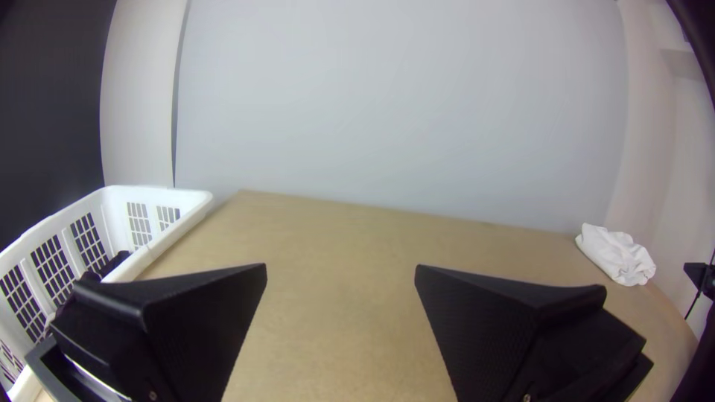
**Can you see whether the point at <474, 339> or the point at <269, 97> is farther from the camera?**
the point at <269, 97>

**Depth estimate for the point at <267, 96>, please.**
698 millimeters

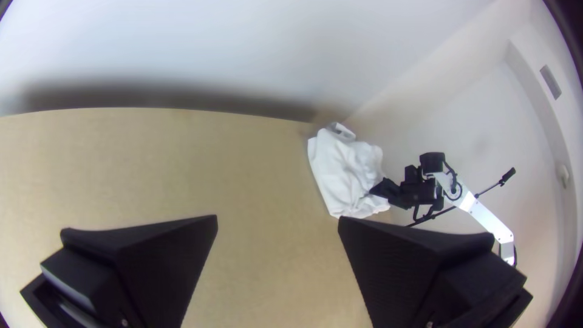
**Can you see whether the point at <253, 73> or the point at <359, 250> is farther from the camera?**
the point at <253, 73>

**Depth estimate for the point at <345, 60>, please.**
640 millimeters

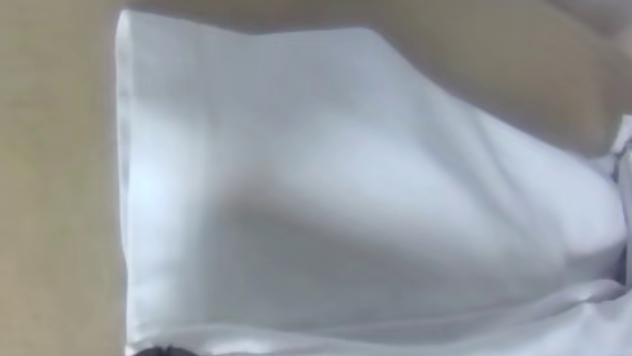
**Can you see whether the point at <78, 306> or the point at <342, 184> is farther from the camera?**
the point at <342, 184>

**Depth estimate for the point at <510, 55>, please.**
367 millimeters

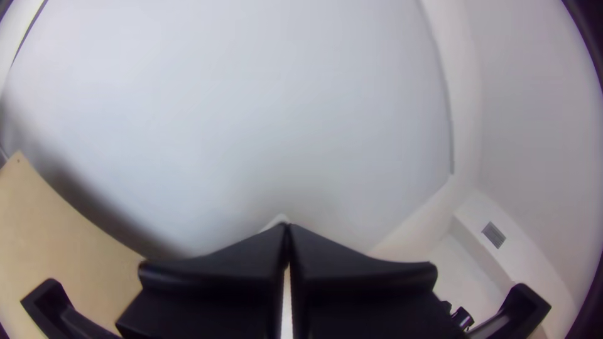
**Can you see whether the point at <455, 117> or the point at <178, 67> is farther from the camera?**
the point at <455, 117>

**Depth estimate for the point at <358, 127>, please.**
688 millimeters

